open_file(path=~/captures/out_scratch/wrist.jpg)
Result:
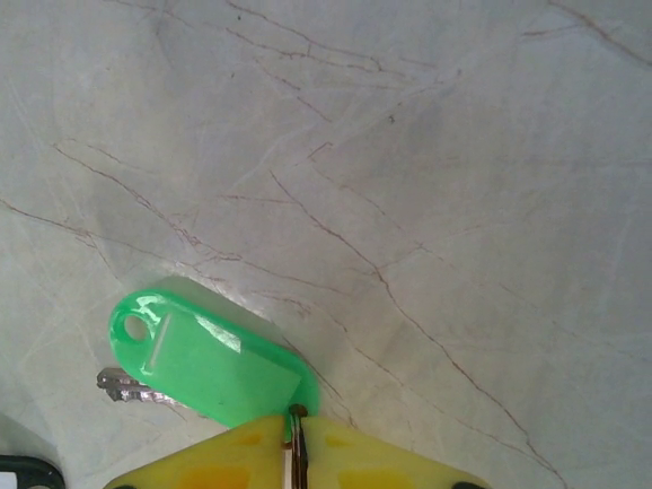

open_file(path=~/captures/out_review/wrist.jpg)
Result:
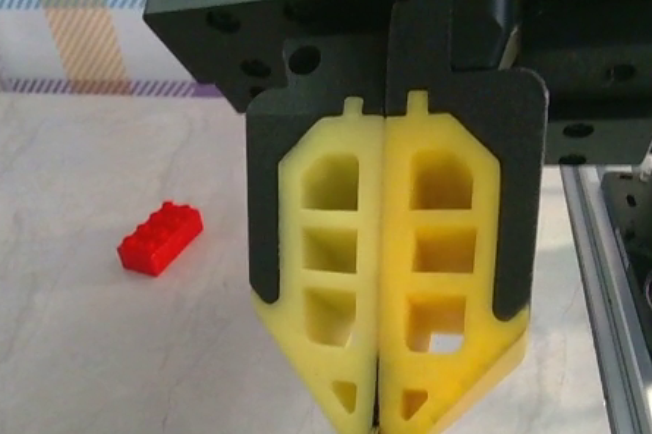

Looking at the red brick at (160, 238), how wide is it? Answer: 3.7 cm, roughly.
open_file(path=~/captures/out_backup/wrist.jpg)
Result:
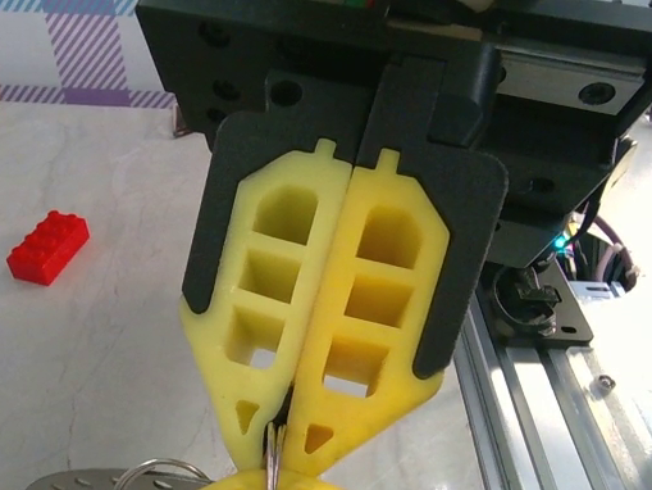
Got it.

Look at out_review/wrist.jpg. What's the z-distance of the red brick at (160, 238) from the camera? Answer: Around 41.9 cm.
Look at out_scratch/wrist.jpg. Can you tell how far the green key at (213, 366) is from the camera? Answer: Maybe 9.5 cm.
